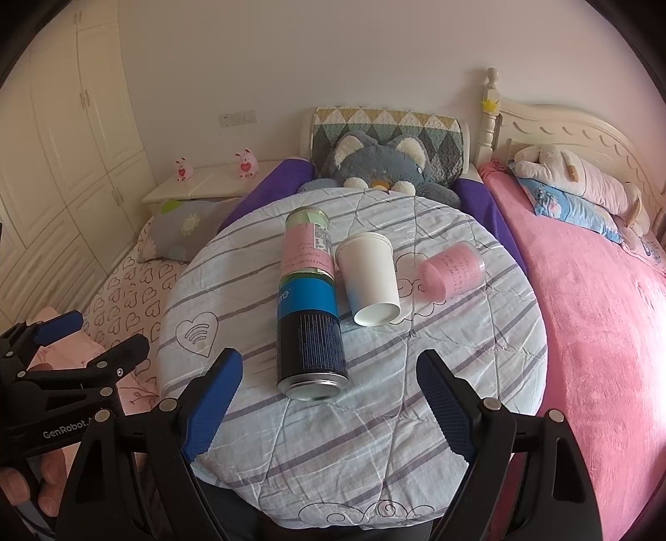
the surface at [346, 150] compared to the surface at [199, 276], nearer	the surface at [199, 276]
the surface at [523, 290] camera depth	0.31 m
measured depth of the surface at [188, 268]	0.39 m
